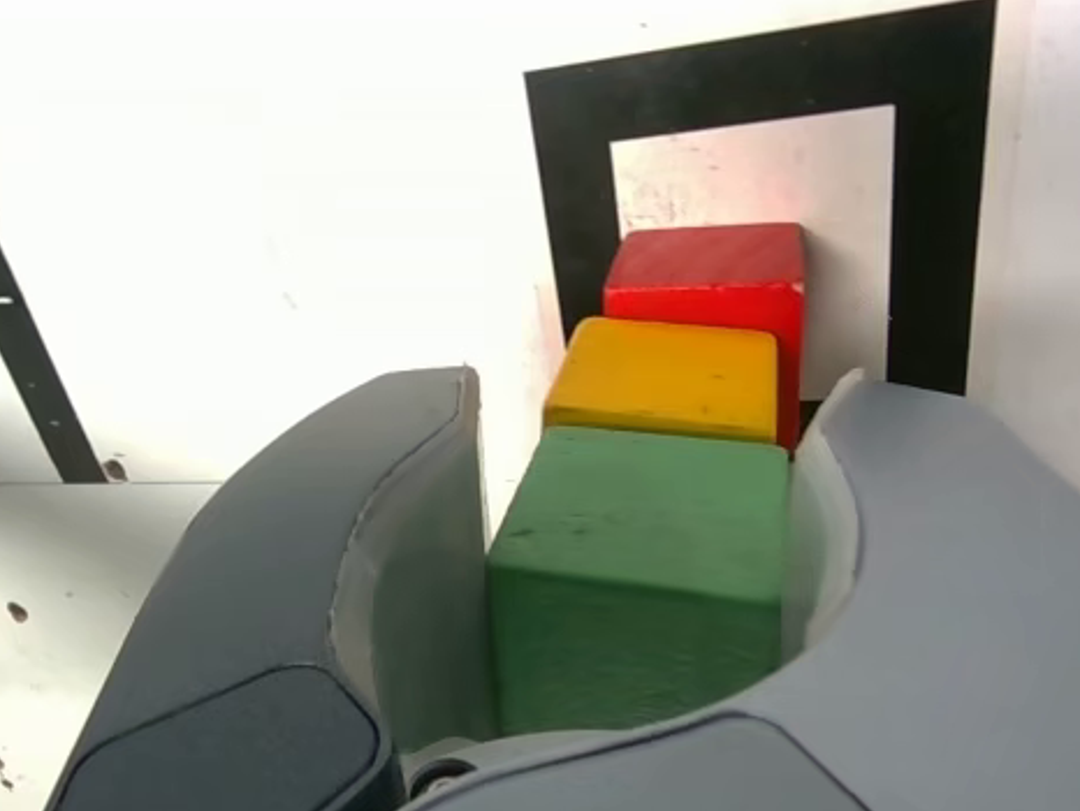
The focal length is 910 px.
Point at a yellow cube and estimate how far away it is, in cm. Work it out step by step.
Location: (668, 383)
Endpoints: (560, 371), (777, 386)
Size in the image = √((777 - 560)² + (386 - 371)²) = 218 px
True size ≈ 4.0 cm
Depth = focal length · true size / size in the image = 910 · 4.0 / 218 = 16.7 cm
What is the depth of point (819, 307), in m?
0.22
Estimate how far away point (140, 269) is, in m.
0.27
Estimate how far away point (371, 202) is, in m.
0.24
